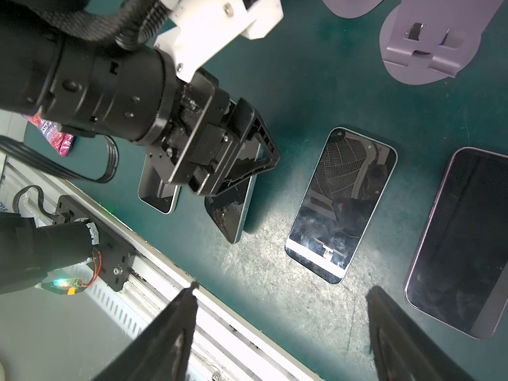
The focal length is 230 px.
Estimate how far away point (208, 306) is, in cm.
30.6
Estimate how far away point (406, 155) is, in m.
0.23
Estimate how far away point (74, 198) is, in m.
0.41
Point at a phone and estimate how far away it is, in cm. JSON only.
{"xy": [357, 161], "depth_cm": 23.9}
